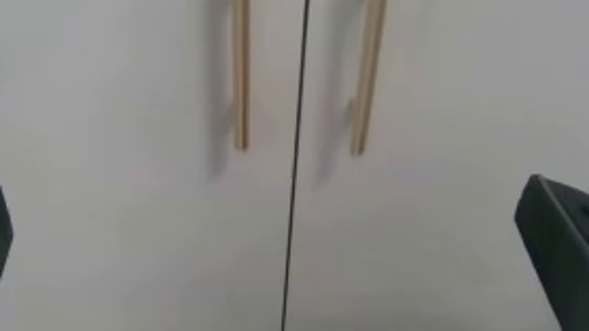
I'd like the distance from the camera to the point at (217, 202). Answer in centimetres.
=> Roughly 54 cm from the viewpoint.
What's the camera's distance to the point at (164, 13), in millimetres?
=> It's roughly 436 mm from the lens.
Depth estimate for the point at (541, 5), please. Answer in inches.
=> The point at (541, 5) sits about 17 in away.
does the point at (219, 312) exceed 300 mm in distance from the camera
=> yes
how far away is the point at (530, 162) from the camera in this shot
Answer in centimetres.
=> 53 cm or so.
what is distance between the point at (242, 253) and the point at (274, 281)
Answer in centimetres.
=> The distance is about 4 cm.
